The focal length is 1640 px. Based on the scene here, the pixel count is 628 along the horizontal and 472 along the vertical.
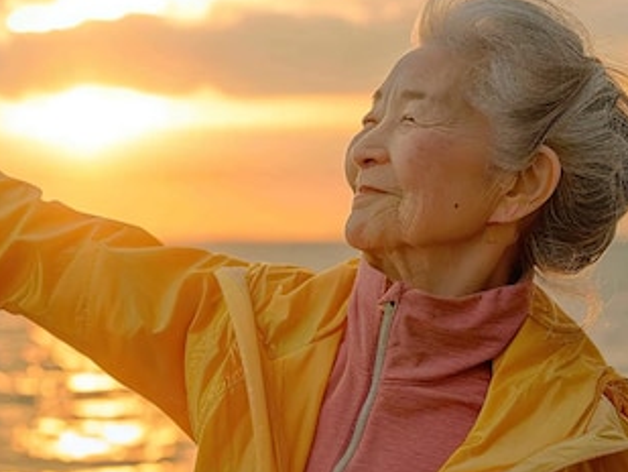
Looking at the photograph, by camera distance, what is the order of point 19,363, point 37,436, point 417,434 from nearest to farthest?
point 417,434, point 37,436, point 19,363

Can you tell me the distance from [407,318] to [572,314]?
257 mm

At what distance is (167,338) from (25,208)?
0.30 meters

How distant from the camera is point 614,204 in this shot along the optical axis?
2.28 meters

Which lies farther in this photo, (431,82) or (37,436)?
(37,436)

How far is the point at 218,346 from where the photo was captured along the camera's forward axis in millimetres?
2260

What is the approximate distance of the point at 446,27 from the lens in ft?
7.44

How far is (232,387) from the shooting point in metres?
2.22

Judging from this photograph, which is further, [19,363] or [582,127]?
[19,363]

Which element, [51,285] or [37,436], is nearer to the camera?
[51,285]

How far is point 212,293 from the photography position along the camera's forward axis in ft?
7.61

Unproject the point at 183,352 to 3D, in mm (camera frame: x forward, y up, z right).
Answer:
(2306, -165, -183)

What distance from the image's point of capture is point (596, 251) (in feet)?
7.61

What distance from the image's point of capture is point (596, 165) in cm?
226

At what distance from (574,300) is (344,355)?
1.12 ft

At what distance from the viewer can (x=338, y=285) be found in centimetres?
235

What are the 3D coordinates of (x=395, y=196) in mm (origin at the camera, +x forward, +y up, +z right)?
(2235, 54, 110)

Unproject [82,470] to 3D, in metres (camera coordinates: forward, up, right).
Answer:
(16.88, -2.43, -2.40)

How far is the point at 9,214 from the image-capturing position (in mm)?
2372

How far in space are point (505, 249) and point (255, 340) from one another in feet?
1.23

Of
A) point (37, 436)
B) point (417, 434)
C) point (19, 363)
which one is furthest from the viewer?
point (19, 363)

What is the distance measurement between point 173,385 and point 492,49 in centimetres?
64

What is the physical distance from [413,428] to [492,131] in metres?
0.41
